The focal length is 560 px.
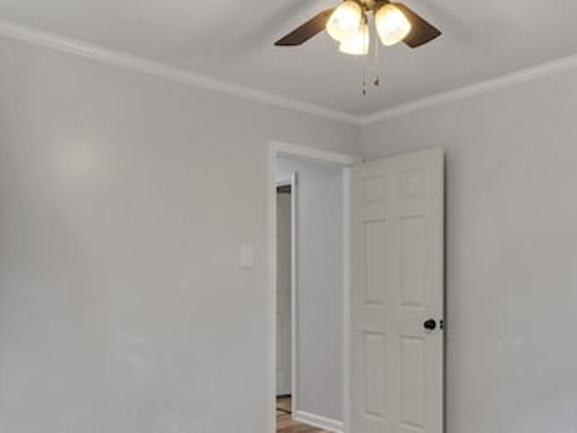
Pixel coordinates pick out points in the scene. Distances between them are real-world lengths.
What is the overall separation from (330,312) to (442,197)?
1351 mm

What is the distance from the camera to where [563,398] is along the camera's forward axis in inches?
120

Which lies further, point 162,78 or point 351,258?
point 351,258

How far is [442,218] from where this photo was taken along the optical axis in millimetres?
3587

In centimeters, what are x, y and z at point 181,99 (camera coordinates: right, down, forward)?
(-61, -65, 325)

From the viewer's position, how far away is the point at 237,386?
10.9 ft

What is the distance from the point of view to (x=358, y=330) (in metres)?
4.00

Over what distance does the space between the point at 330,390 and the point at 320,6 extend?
291 cm

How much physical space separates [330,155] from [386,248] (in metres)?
0.75

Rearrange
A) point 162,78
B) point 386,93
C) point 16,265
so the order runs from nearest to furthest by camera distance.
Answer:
1. point 16,265
2. point 162,78
3. point 386,93

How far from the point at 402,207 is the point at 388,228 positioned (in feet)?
0.56

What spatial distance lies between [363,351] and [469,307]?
833mm

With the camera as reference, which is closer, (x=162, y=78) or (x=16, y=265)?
(x=16, y=265)

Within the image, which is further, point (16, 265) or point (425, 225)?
point (425, 225)

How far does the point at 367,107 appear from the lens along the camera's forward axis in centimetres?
401

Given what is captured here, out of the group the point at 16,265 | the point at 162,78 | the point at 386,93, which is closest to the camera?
the point at 16,265

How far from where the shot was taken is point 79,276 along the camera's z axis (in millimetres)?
2742

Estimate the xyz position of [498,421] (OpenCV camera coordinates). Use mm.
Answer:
(1239, 1215, 3284)

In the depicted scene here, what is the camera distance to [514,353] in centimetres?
326

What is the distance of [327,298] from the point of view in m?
4.46

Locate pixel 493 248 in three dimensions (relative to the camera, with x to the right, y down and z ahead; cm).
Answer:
(121, 20, 342)

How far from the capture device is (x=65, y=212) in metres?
2.73

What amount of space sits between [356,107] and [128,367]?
2.31 metres
